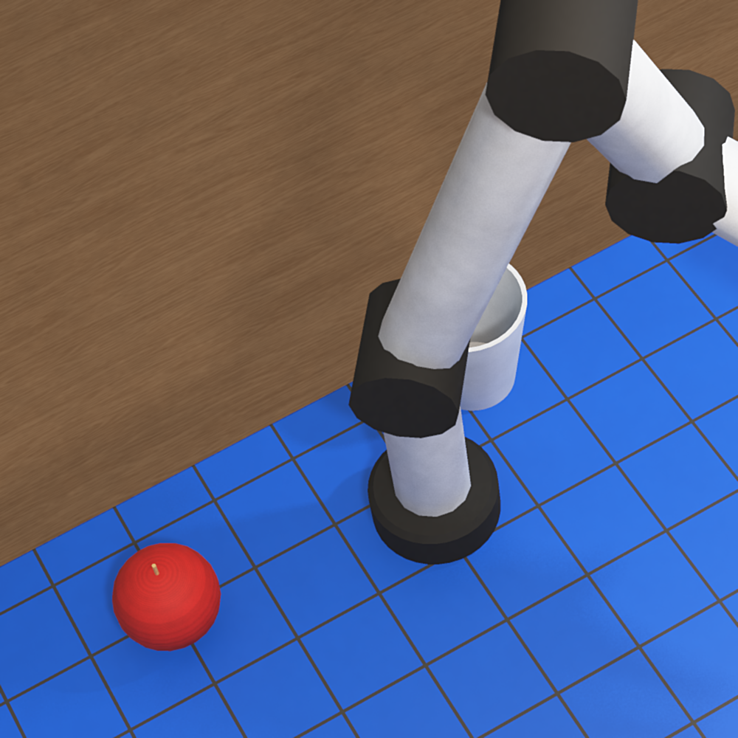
[INFO] the point at (x=414, y=237) or the point at (x=414, y=357) farther away: The point at (x=414, y=237).
[INFO] lens-to-point at (x=60, y=291) distance: 2.44 metres.
[INFO] farthest of the point at (x=28, y=354) and the point at (x=485, y=319): The point at (x=28, y=354).
